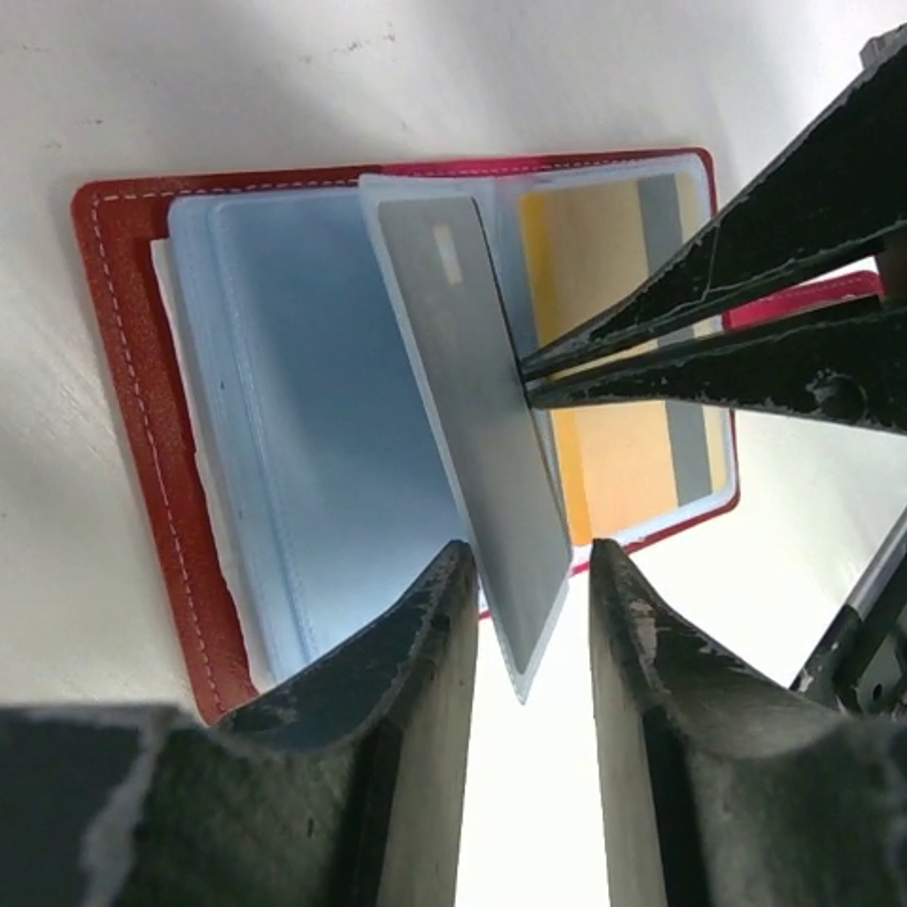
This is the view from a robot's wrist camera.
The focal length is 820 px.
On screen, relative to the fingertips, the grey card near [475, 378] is higher.
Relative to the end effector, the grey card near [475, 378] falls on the left.
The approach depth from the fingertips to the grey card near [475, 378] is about 0.027m.
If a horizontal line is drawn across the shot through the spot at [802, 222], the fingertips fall below it.
